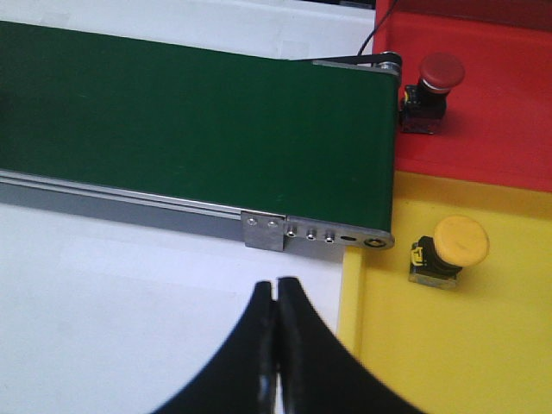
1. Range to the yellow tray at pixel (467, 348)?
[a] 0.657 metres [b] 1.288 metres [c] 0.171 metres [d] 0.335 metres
[d]
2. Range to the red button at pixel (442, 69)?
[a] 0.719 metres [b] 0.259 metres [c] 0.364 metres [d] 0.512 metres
[c]
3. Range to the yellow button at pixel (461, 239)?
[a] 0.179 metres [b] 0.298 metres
[b]
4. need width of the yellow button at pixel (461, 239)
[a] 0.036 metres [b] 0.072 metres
[a]
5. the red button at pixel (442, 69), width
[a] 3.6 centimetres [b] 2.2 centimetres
[a]
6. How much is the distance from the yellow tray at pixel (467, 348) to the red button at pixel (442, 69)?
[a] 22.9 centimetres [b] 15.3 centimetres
[a]
